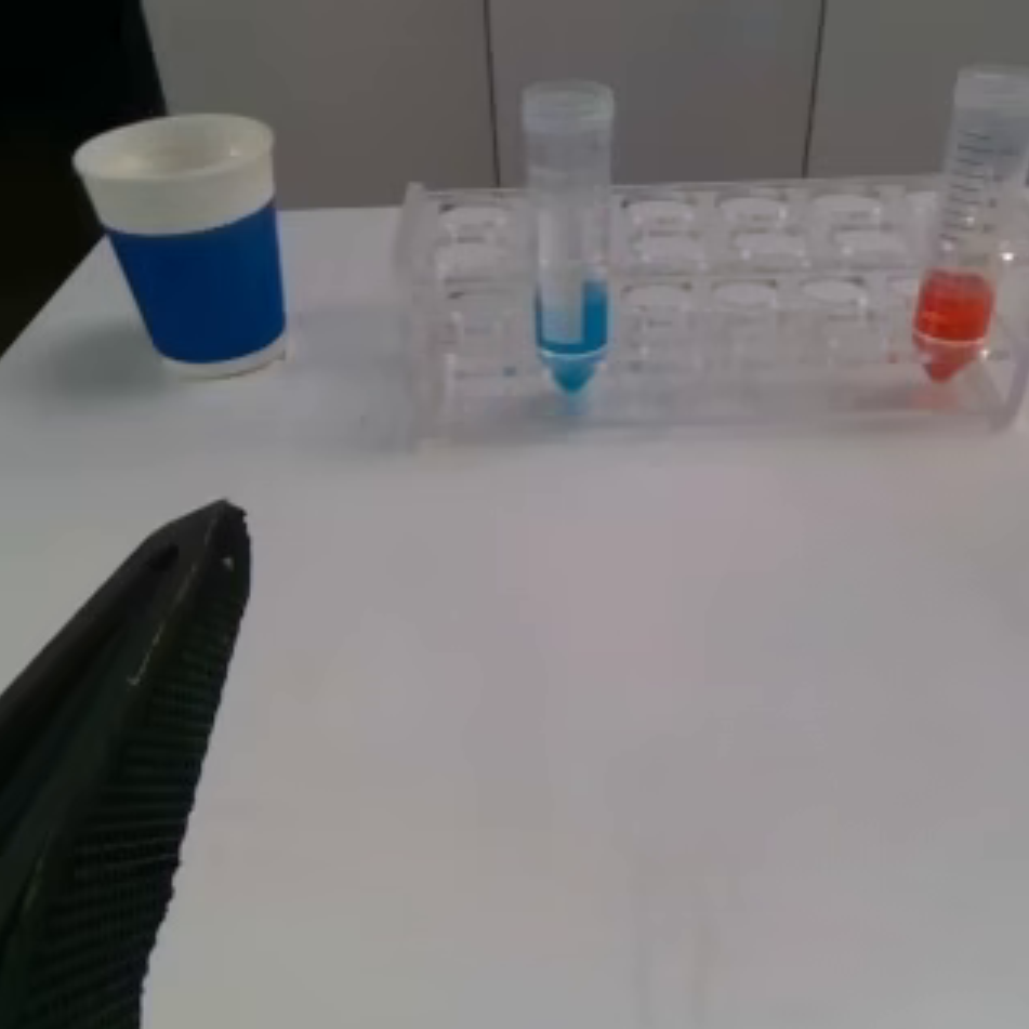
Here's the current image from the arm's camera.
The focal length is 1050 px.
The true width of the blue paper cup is 64 mm.
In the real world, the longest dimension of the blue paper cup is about 108 mm.
